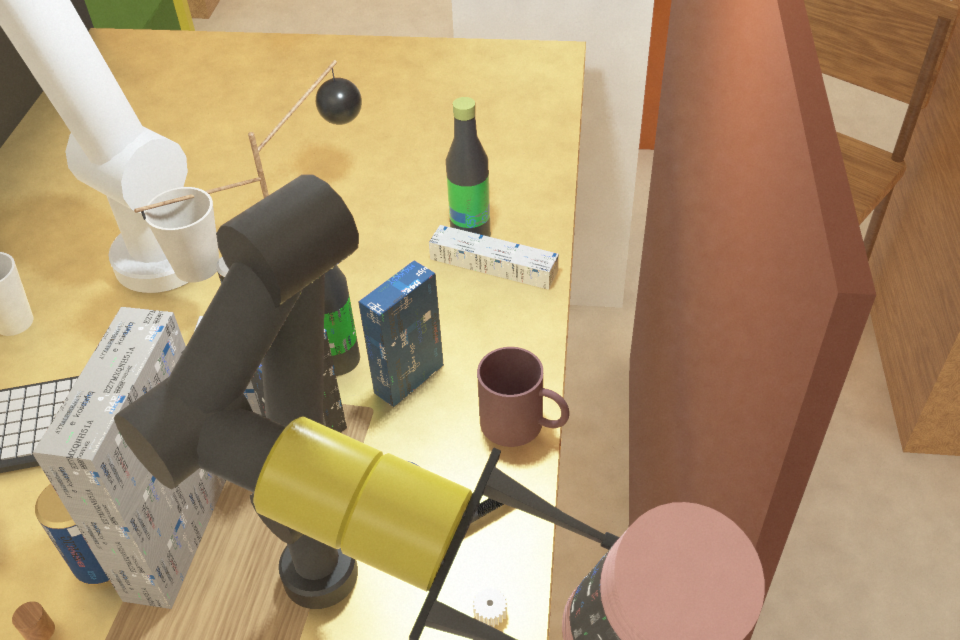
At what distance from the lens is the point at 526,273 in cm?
136.2

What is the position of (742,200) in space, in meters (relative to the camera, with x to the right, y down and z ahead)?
(0.232, -0.105, 0.858)

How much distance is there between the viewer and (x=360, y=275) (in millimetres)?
1402

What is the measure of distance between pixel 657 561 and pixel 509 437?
2.235ft

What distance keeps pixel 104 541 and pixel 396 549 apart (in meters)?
0.480

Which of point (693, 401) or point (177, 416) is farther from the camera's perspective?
point (693, 401)

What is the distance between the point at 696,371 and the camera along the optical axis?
1.112m

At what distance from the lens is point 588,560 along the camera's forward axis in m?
2.085

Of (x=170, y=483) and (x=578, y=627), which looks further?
(x=170, y=483)

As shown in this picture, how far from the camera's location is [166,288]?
1384 millimetres

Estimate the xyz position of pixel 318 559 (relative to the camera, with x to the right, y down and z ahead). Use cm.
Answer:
(-16.6, 24.6, 100.0)

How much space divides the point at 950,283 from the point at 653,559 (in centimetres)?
177.9

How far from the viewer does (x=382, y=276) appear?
4.589 feet

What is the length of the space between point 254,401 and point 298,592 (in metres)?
0.255

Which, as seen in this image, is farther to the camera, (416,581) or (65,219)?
(65,219)

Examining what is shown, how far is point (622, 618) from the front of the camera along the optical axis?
487 mm

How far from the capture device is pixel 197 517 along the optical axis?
1087 millimetres

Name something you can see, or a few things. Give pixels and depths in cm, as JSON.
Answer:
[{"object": "box", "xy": [109, 477], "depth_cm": 88.5}]
